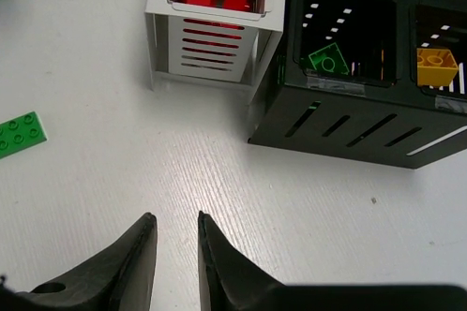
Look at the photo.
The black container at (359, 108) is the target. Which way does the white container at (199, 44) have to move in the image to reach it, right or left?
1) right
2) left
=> 1
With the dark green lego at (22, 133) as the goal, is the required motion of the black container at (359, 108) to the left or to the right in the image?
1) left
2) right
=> 1
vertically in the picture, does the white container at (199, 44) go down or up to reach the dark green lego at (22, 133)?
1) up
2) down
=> 2
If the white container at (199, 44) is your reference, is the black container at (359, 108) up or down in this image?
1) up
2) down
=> 2
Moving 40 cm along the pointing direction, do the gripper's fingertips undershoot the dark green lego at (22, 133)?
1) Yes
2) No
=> 2
